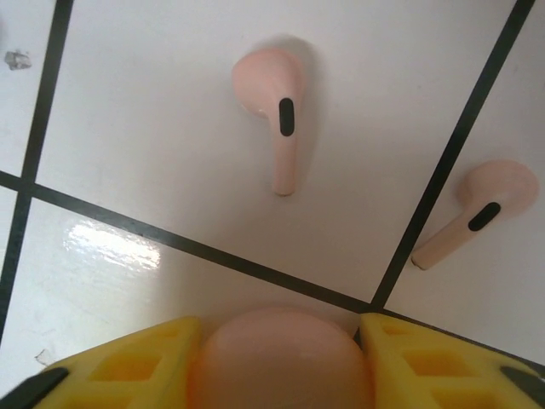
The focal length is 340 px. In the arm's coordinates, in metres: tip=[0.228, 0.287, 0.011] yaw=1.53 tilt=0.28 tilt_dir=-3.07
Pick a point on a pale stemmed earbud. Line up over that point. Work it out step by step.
Pale stemmed earbud: pixel (498, 189)
Spot straight below the gripper: (279, 332)
Error right in the picture ≈ 0.052 m
Error up in the picture ≈ 0.039 m
Picture right, in the arm's axes = (cos(yaw), sin(yaw)) = (cos(1.53), sin(1.53)) = (0.041, 0.999)
Picture up, in the arm's axes = (-sin(yaw), cos(yaw)) = (-0.999, 0.041)
Move = error right × picture right + error up × picture up = 0.052 × (0.041, 0.999) + 0.039 × (-0.999, 0.041) = (-0.037, 0.054) m
Goal = tip + move = (0.228, 0.287) + (-0.037, 0.054) = (0.191, 0.341) m
Distance to move = √((-0.037)² + 0.054²) = 0.065 m
Lined up before moving (within 0.02 m)? 0.065 ≥ 0.02, so no
